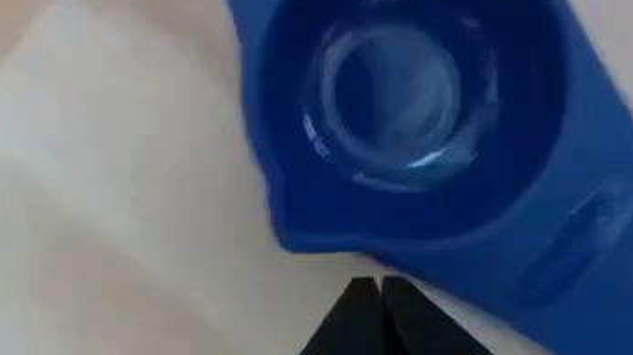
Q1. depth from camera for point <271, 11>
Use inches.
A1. Roughly 4.0 inches.

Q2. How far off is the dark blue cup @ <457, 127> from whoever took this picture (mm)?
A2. Roughly 114 millimetres.

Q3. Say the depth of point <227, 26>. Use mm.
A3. Roughly 111 millimetres.

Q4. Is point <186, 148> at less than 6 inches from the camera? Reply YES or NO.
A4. YES.

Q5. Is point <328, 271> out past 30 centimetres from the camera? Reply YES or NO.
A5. NO.

